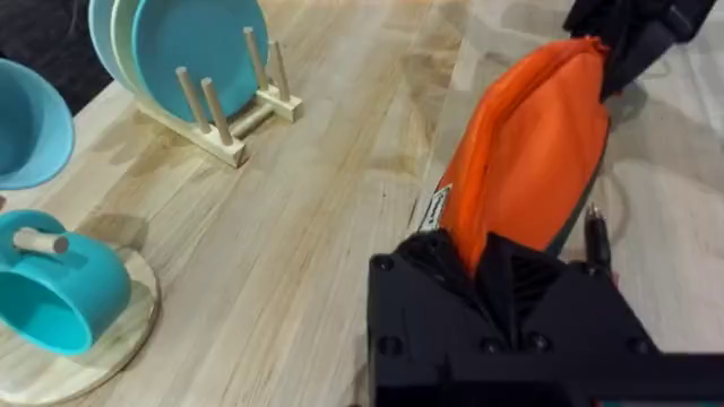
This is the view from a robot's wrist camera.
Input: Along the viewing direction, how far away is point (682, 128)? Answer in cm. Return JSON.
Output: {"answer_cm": 35.3}
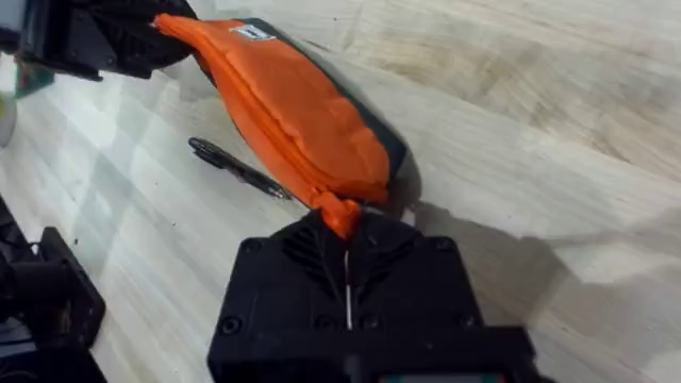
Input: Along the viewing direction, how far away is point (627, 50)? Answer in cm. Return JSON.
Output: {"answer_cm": 20.7}
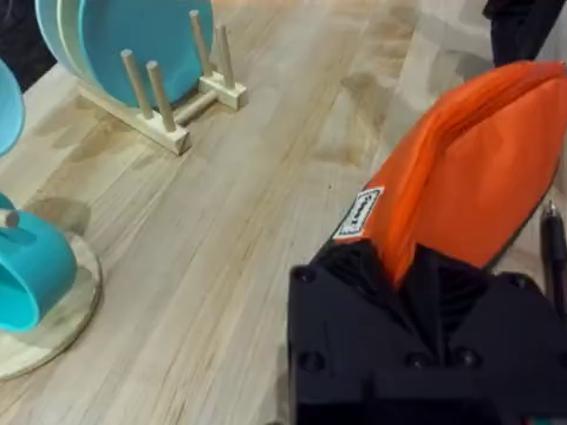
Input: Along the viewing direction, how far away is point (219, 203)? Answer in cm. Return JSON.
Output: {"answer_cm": 30.8}
